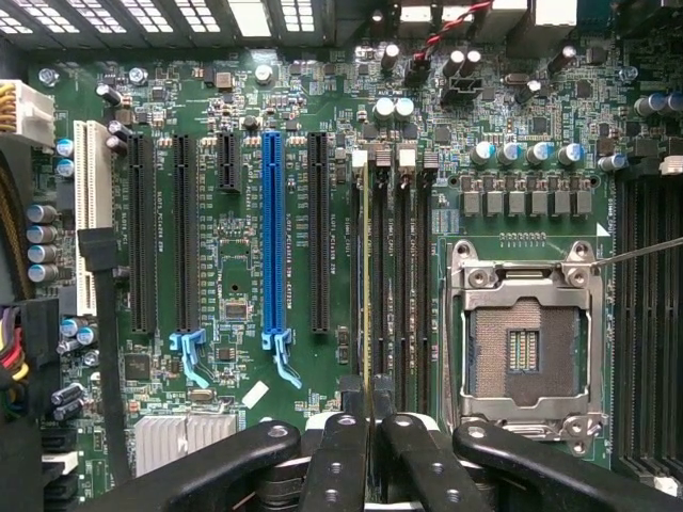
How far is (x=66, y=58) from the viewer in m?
0.194

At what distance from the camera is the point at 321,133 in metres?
0.187

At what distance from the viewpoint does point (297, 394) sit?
199mm

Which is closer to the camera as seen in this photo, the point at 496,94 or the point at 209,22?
the point at 209,22

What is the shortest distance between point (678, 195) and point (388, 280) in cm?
14.2

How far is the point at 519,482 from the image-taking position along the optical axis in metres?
0.093

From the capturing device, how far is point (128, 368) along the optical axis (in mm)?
198

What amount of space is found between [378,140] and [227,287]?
3.88 inches

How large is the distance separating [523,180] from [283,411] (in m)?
0.157

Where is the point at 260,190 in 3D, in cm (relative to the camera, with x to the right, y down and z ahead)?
(-3.7, -3.3, 19.7)

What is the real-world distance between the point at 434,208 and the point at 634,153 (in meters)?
0.095

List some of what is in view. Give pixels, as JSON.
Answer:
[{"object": "edge-on ram", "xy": [368, 267]}]

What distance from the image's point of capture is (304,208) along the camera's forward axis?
197mm

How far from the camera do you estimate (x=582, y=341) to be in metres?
0.197

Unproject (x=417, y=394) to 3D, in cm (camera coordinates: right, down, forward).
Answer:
(3.6, 6.2, 19.7)

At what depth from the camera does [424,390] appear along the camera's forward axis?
0.197 m
